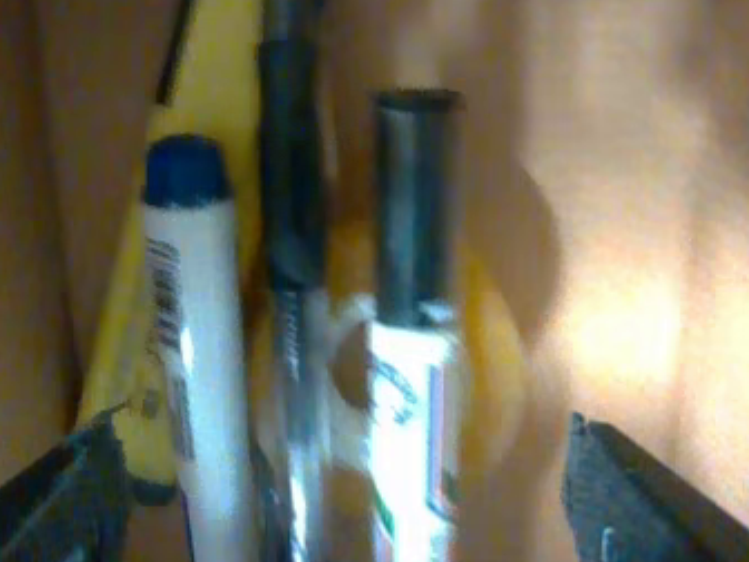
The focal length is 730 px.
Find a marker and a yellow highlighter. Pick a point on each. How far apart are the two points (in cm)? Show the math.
Marker: at (188, 186), depth ≈ 12.3 cm
Yellow highlighter: at (208, 94), depth ≈ 13.3 cm
Offset across the image ≈ 1.7 cm
Depth offset = 13.3 − 12.3 = 1.0 cm
Total distance = √(offset across the image² + depth offset²) = √(1.7² + 1.0²) = 2.0 cm
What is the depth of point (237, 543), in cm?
13.8
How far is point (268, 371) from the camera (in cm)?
14.1
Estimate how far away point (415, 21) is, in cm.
13.9
